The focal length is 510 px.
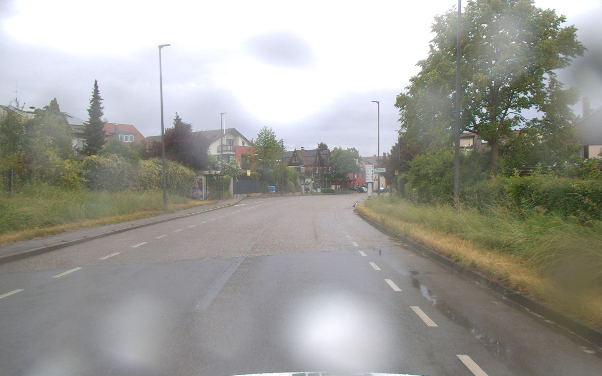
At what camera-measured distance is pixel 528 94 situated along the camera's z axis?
95.1 ft

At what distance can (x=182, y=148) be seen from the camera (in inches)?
1727

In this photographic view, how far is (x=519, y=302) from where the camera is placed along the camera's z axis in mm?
6986

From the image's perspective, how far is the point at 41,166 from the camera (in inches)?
944

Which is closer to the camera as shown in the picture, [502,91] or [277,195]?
[502,91]

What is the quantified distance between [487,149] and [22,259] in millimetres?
24886

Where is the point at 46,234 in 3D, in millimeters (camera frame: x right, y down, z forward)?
(-7173, 1316, 13986)

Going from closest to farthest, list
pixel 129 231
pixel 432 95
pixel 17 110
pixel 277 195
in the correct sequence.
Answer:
pixel 129 231 < pixel 432 95 < pixel 17 110 < pixel 277 195

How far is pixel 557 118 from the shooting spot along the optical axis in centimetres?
2627

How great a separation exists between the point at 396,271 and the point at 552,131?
22.3m

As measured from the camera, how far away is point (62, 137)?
37.7m

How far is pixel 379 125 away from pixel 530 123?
615 inches

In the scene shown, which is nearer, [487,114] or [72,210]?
[72,210]

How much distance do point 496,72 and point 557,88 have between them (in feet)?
17.5

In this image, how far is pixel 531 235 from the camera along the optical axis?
26.9 ft

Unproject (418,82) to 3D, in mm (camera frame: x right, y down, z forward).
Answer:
(5850, -5107, 26365)

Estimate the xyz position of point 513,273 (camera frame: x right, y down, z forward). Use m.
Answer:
(3.09, 1.25, 7.54)

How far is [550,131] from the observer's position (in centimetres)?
2622

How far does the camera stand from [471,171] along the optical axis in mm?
26900

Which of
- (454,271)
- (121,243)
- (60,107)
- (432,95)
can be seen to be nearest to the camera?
(454,271)

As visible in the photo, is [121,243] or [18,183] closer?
[121,243]

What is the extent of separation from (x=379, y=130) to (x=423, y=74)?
1511cm

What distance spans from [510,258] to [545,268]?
1.65 m
